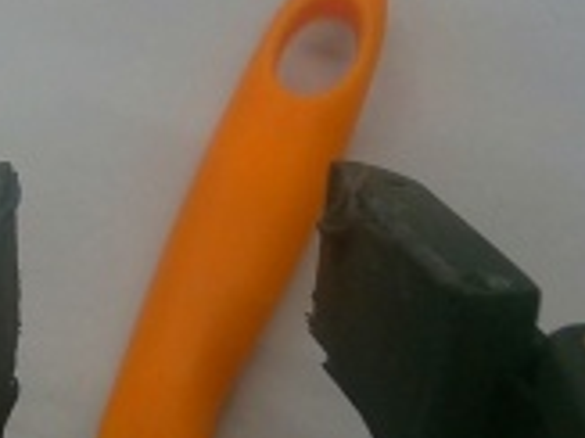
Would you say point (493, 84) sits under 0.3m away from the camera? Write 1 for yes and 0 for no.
1
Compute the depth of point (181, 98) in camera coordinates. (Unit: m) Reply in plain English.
Point (181, 98) sits about 0.170m away.
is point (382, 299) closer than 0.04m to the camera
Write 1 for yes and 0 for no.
0
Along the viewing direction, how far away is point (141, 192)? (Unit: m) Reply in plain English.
Its depth is about 0.161m.
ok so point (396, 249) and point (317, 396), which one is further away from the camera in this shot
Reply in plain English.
Point (317, 396) is further away.
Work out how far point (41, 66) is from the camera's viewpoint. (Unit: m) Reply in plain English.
0.170m.
